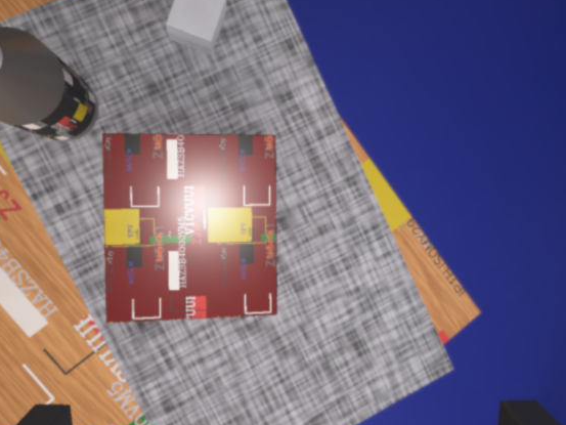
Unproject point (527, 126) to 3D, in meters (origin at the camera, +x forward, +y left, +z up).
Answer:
(1.482, -0.790, 0.278)

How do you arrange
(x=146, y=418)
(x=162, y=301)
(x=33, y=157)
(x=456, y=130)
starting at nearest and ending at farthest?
(x=162, y=301)
(x=33, y=157)
(x=146, y=418)
(x=456, y=130)

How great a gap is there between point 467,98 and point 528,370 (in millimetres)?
908

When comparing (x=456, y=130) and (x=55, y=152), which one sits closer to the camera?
(x=55, y=152)

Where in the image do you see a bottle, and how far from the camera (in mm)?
(20, 82), 304 mm

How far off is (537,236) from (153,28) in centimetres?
144.5

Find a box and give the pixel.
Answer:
(189,226)

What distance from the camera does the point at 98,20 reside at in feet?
1.49

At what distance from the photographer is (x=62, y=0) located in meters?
0.45

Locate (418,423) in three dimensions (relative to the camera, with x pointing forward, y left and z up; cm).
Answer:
(146.3, -42.8, -66.8)

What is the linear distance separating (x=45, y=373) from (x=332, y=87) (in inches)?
44.47

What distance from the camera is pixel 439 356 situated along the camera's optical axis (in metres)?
0.53

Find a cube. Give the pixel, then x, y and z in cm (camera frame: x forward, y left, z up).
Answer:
(196, 16), at (42.5, 8.2, 18.4)

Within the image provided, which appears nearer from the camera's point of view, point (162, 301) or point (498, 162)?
point (162, 301)

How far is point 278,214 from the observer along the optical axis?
0.49 meters

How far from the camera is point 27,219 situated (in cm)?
45.0

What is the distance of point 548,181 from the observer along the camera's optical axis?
4.928 feet

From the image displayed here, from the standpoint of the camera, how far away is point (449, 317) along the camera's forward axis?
1.732 feet

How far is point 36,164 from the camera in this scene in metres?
0.45

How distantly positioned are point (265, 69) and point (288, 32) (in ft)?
0.15
